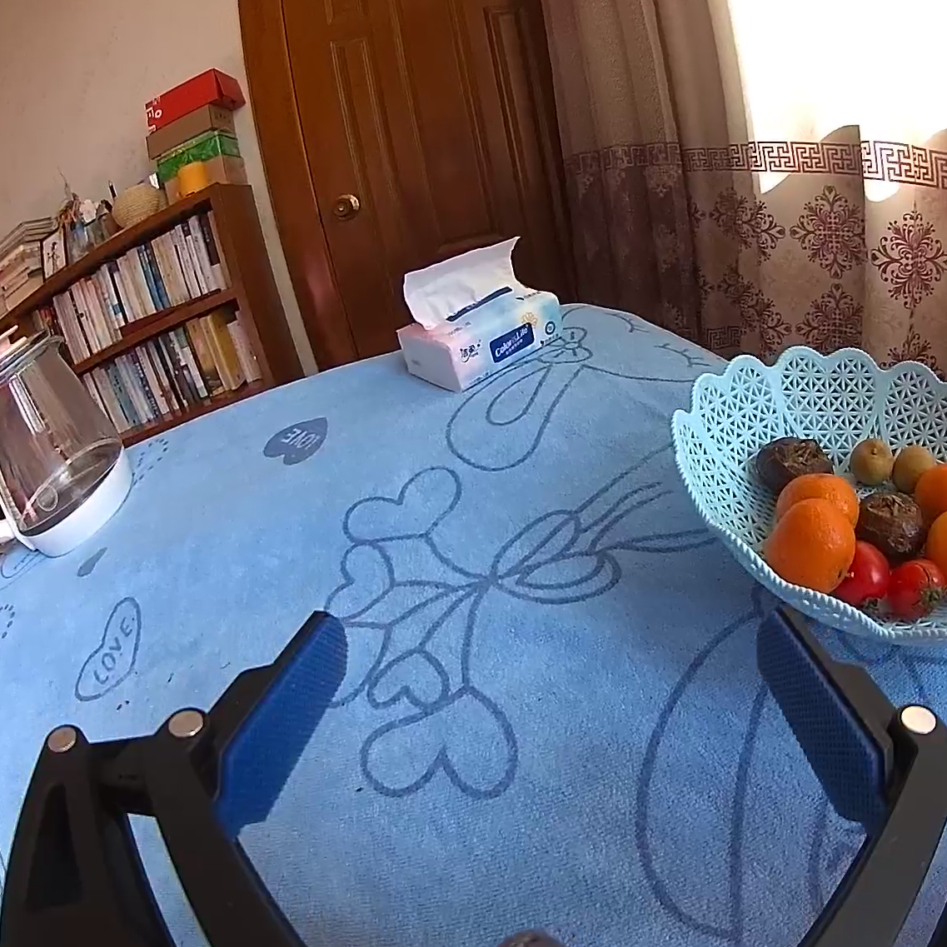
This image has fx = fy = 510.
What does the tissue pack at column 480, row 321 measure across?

0.141 meters

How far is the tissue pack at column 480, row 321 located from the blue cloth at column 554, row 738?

0.341 meters

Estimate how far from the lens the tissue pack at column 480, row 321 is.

0.419 meters

